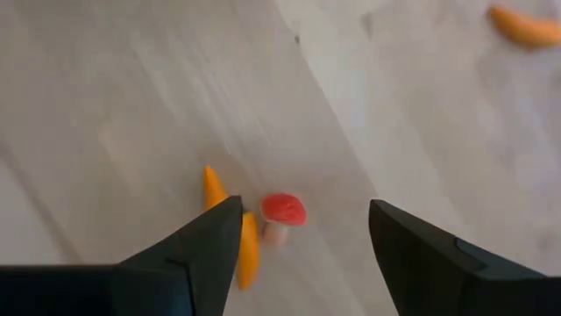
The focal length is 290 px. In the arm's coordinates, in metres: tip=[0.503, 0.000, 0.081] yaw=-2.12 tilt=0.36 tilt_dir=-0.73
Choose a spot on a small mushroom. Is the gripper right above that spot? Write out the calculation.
Small mushroom: pixel (283, 211)
Going straight down, the gripper lands at: (289, 187)
Gap right in the image ≈ -0.006 m
Gap up in the image ≈ -0.012 m
Image right, in the arm's axes = (cos(yaw), sin(yaw)) = (cos(-2.12), sin(-2.12)) = (-0.522, -0.853)
Image up, in the arm's axes = (-sin(yaw), cos(yaw)) = (0.853, -0.522)
Move = gap right · image right + gap up · image up = -0.006 · (-0.522, -0.853) + (-0.012) · (0.853, -0.522) = (-0.007, 0.011) m
Goal = tip + move = (0.503, 0.000) + (-0.007, 0.011) = (0.496, 0.011) m
Distance to move = √((-0.007)² + 0.011²) = 0.013 m
Lined up (within 0.02 m)? 0.013 < 0.02, so yes
